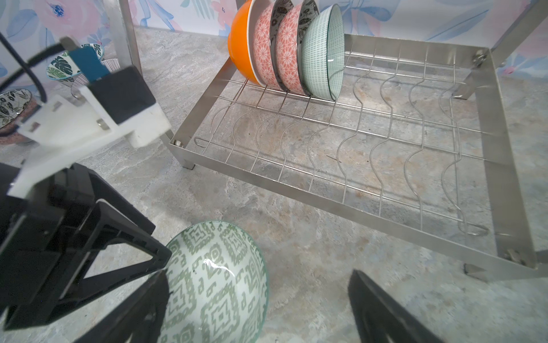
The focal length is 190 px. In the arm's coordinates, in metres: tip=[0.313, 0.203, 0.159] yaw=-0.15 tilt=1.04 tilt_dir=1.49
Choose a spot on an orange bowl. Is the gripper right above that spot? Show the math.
Orange bowl: pixel (238, 45)
Where the gripper would land: (271, 292)
Error right in the image: about -0.029 m
Error up in the image: about 0.279 m
Image right, in the arm's axes = (cos(yaw), sin(yaw)) = (cos(-0.15), sin(-0.15)) = (0.989, -0.149)
Image up, in the arm's axes = (-sin(yaw), cos(yaw)) = (0.149, 0.989)
Move = error right * image right + error up * image up = -0.029 * (0.989, -0.149) + 0.279 * (0.149, 0.989) = (0.013, 0.280) m
New position = tip + move = (0.313, 0.203) + (0.013, 0.280) = (0.326, 0.483) m
Distance to move = sqrt(0.013^2 + 0.280^2) = 0.280 m
Lined up (within 0.02 m)? 0.280 >= 0.02, so no
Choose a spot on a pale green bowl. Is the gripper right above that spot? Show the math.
Pale green bowl: pixel (324, 36)
Where the gripper would land: (271, 292)
Error right in the image: about 0.079 m
Error up in the image: about 0.240 m
Image right, in the arm's axes = (cos(yaw), sin(yaw)) = (cos(-0.15), sin(-0.15)) = (0.989, -0.149)
Image up, in the arm's axes = (-sin(yaw), cos(yaw)) = (0.149, 0.989)
Move = error right * image right + error up * image up = 0.079 * (0.989, -0.149) + 0.240 * (0.149, 0.989) = (0.114, 0.226) m
New position = tip + move = (0.313, 0.203) + (0.114, 0.226) = (0.427, 0.429) m
Distance to move = sqrt(0.114^2 + 0.226^2) = 0.253 m
Lined up (within 0.02 m)? 0.253 >= 0.02, so no
